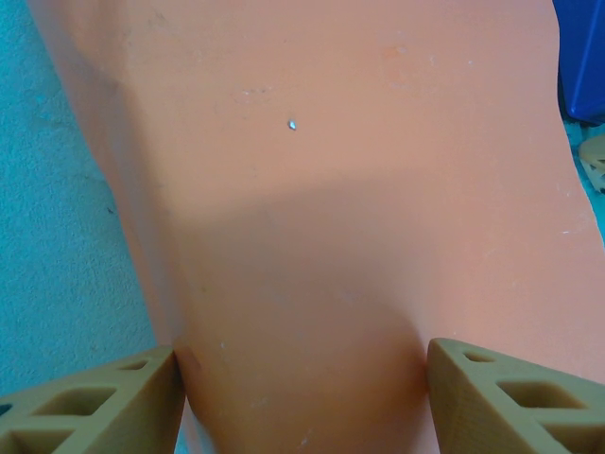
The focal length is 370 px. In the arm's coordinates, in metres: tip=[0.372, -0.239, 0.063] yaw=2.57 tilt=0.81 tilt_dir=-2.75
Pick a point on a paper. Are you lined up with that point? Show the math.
Paper: pixel (359, 189)
Where the gripper would land if lowered vertically: (301, 359)
Offset right in the image: about 0.011 m
Offset up in the image: about 0.044 m
Image right, in the arm's axes = (cos(yaw), sin(yaw)) = (cos(2.57), sin(2.57)) = (-0.841, 0.541)
Image up, in the arm's axes = (-sin(yaw), cos(yaw)) = (-0.541, -0.841)
Move = offset right * image right + offset up * image up = 0.011 * (-0.841, 0.541) + 0.044 * (-0.541, -0.841) = (-0.033, -0.031) m
New position = tip + move = (0.372, -0.239) + (-0.033, -0.031) = (0.339, -0.270) m
Distance to move = sqrt((-0.033)^2 + (-0.031)^2) = 0.045 m
Lined up (within 0.02 m)? 0.045 >= 0.02, so no
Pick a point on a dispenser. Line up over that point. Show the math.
Dispenser: pixel (581, 57)
Where the gripper would land if lowered vertically: (301, 359)
Offset right in the image: about 0.254 m
Offset up in the image: about 0.189 m
Image right, in the arm's axes = (cos(yaw), sin(yaw)) = (cos(2.57), sin(2.57)) = (-0.841, 0.541)
Image up, in the arm's axes = (-sin(yaw), cos(yaw)) = (-0.541, -0.841)
Move = offset right * image right + offset up * image up = 0.254 * (-0.841, 0.541) + 0.189 * (-0.541, -0.841) = (-0.316, -0.022) m
New position = tip + move = (0.372, -0.239) + (-0.316, -0.022) = (0.056, -0.261) m
Distance to move = sqrt((-0.316)^2 + (-0.022)^2) = 0.317 m
Already lined up (within 0.02 m)? 0.317 >= 0.02, so no
